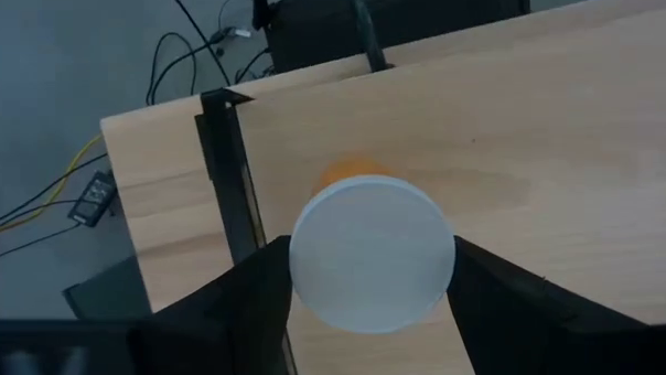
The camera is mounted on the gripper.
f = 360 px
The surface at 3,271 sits 136.3 cm from the camera.
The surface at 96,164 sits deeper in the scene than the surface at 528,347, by 120.1 cm.
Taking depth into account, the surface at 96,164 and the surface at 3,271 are 58.7 cm apart.
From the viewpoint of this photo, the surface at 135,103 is 125.4 cm away.
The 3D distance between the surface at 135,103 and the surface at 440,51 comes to 123.9 cm.
